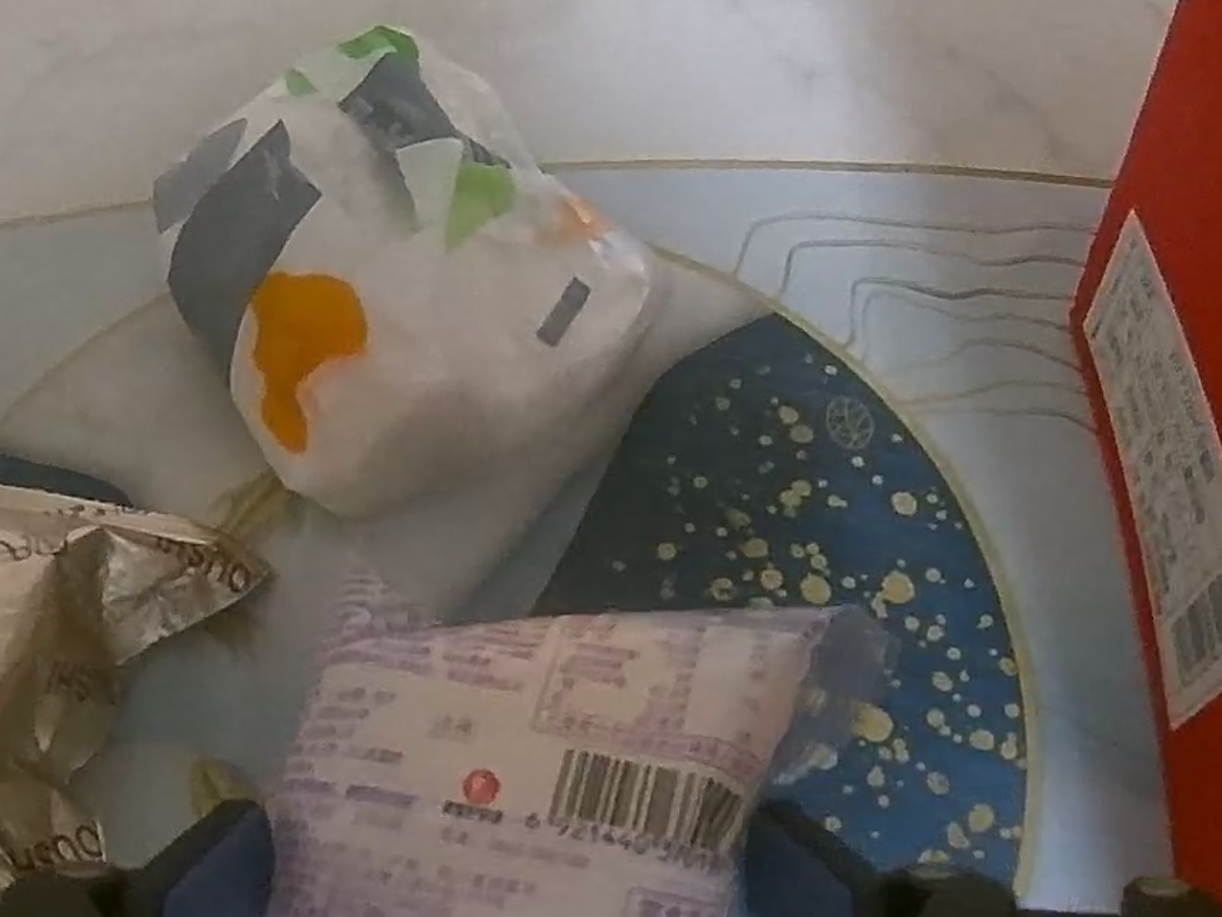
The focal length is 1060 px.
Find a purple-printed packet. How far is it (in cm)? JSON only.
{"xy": [521, 812], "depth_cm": 12.6}
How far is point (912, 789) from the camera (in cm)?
18.0
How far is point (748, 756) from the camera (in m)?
0.13
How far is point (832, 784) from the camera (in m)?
0.18
